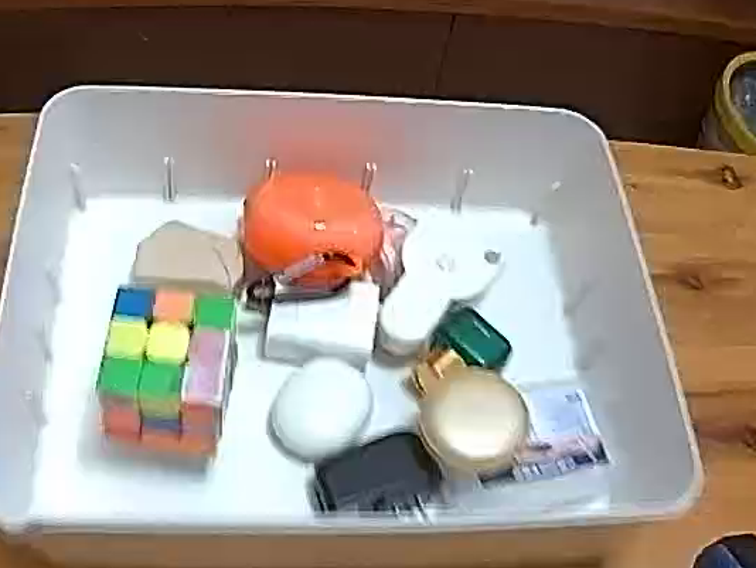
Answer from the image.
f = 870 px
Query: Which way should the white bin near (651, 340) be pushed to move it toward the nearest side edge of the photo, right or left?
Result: Right
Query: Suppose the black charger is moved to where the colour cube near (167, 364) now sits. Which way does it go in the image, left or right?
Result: Left
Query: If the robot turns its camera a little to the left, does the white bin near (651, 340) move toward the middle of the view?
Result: No
